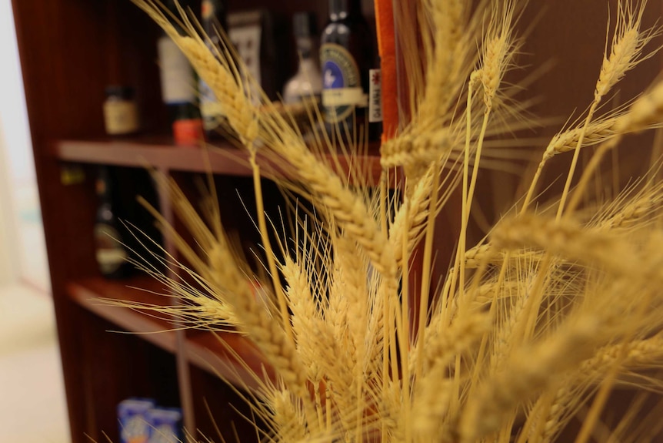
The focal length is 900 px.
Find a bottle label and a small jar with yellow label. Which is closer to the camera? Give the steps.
Bottle label: pixel (340, 83), depth ≈ 125.3 cm
Small jar with yellow label: pixel (120, 111), depth ≈ 174.2 cm
Depths: 125.3 < 174.2
Closer to the camera: bottle label
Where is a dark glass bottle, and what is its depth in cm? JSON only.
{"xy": [109, 229], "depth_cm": 178.9}
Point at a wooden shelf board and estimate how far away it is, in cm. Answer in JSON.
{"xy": [194, 157], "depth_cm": 138.7}
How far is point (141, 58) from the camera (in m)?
1.90
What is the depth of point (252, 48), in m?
1.58
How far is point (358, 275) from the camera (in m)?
0.85
